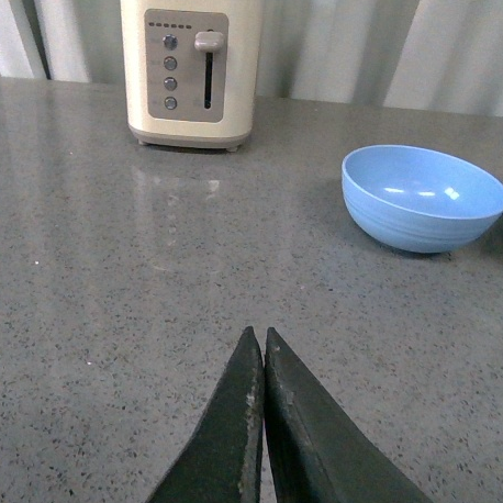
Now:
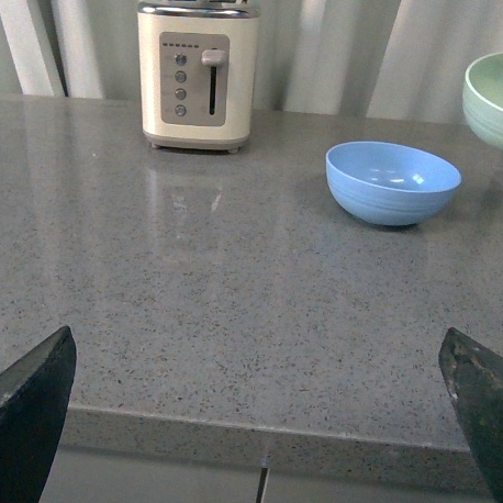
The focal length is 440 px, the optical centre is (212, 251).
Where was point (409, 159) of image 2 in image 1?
[439, 168]
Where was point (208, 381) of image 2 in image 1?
hidden
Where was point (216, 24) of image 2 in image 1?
[213, 0]
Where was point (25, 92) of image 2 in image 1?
[3, 74]
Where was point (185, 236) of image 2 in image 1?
[170, 265]
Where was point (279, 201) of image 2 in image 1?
[285, 216]
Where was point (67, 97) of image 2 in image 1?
[49, 79]
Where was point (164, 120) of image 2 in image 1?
[151, 114]
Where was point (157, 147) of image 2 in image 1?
[145, 144]
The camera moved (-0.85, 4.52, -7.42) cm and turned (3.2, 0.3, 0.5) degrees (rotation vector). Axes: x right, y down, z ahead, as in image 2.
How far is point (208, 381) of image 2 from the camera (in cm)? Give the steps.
In image 1: hidden, so can't triangulate
Estimated depth ≈ 27.6 cm
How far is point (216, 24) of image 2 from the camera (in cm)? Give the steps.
In image 1: (213, 0)
Lens distortion: small
Without the rotation = (213, 0) rotated by (-3.2, -0.3, -0.5) degrees = (209, 32)
Disparity in y = 32 − 24 = 8 px, too small to triangulate
Estimated depth ≈ 51.6 cm
